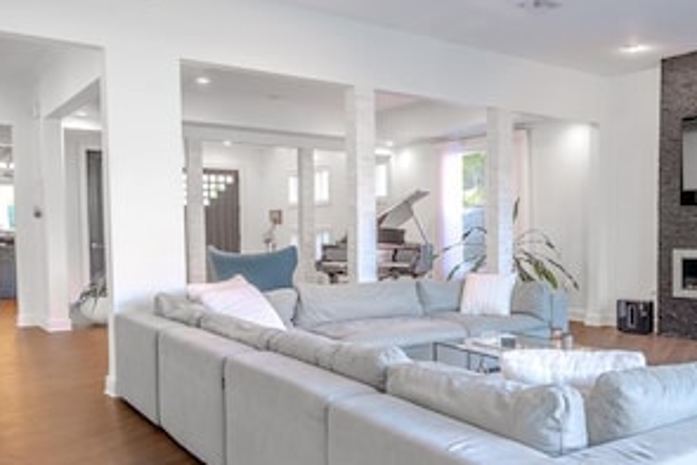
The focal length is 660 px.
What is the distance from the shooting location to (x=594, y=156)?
7.45 meters

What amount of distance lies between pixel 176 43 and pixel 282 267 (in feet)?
6.47

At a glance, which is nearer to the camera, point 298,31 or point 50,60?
point 298,31

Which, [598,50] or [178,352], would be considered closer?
[178,352]

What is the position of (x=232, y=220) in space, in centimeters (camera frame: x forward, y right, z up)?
(1286, -198, 20)

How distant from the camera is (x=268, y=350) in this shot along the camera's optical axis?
3.01 m

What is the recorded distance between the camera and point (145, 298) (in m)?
4.97

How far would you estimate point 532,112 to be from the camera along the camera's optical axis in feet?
22.5

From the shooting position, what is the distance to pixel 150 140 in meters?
4.97

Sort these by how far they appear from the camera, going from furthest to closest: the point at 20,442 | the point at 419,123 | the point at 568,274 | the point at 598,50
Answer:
the point at 419,123 > the point at 568,274 > the point at 598,50 > the point at 20,442

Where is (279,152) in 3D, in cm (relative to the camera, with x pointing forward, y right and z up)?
(1273, -112, 147)

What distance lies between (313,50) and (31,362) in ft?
11.6

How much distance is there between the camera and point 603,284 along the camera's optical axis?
7.35 metres

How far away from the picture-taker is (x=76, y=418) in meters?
4.34

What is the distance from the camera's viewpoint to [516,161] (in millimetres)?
8508

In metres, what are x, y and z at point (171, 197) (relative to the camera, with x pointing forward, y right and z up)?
(5.04, -1.18, 0.24)

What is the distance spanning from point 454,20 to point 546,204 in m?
3.41

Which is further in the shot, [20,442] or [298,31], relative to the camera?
[298,31]

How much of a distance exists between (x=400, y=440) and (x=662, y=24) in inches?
195

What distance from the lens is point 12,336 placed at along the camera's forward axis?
7658 millimetres

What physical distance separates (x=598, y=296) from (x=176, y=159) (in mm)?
4938

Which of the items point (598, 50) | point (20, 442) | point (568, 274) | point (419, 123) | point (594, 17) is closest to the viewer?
point (20, 442)

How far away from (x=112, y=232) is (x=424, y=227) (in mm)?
5724
